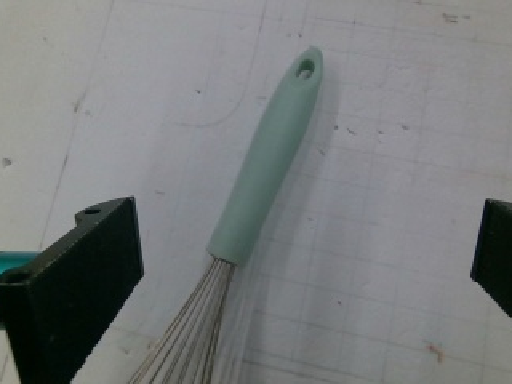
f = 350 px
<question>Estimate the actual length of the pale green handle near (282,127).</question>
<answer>125mm</answer>
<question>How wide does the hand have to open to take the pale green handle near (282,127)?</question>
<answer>23mm</answer>
